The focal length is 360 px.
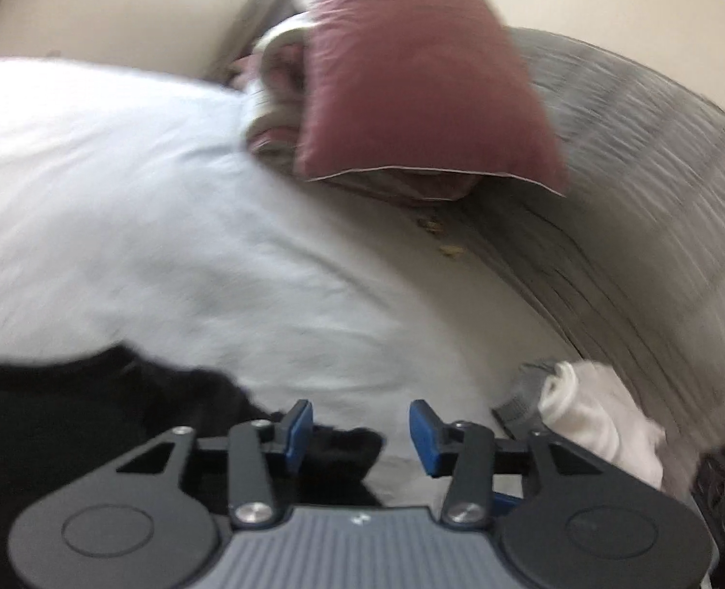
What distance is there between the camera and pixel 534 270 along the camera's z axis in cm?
54.2

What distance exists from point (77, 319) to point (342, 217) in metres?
0.314

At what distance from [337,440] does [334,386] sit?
2.37 inches

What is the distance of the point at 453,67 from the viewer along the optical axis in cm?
37.6

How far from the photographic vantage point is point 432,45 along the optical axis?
0.367 m

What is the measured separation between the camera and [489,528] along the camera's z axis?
53 millimetres

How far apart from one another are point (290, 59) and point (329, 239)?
274mm

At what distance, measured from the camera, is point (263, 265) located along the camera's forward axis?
0.958ft

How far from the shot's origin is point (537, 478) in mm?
67

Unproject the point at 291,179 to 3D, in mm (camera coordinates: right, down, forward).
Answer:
(-98, -162, 485)

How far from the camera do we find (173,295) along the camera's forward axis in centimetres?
22.6

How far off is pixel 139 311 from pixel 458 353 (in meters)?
0.246

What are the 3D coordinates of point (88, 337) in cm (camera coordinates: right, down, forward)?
(-16.5, 2.2, 17.0)

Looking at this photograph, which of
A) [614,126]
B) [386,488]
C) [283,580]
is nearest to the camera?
[283,580]

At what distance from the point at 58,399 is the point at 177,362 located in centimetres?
7.6

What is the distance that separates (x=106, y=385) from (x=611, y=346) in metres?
0.593

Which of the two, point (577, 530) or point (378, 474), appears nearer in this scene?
point (577, 530)

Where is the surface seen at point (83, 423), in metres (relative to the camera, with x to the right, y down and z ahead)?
(-0.137, 0.060, 0.129)

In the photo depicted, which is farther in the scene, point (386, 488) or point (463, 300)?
point (463, 300)

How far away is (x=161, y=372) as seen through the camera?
0.564 ft

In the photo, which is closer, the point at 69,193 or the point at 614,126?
the point at 69,193

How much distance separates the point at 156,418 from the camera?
0.152 m

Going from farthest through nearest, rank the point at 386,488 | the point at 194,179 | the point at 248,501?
the point at 194,179 > the point at 386,488 > the point at 248,501
